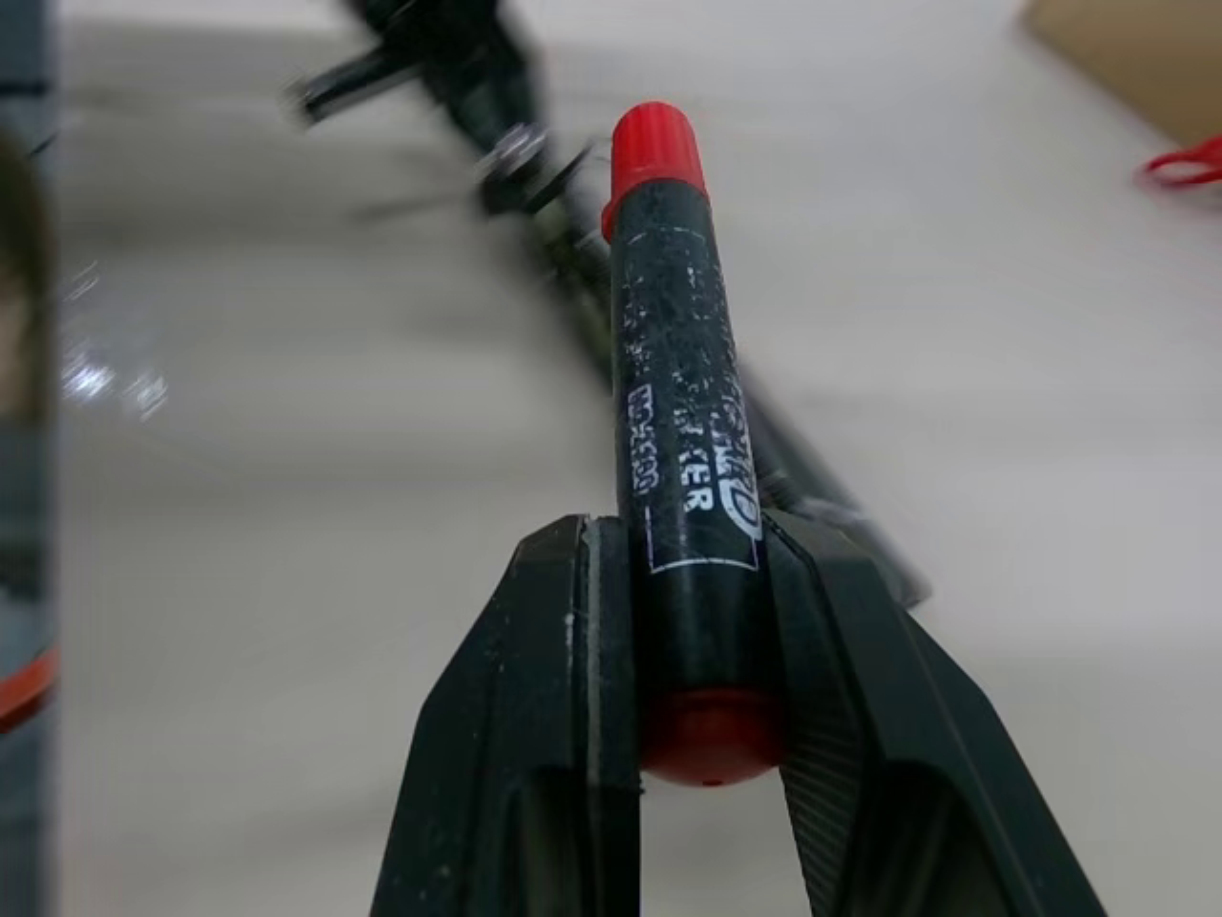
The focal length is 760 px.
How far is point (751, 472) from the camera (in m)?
0.093
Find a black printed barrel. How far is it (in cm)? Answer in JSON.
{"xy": [711, 686], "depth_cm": 7.1}
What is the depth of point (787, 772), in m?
0.076
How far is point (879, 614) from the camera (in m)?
0.068
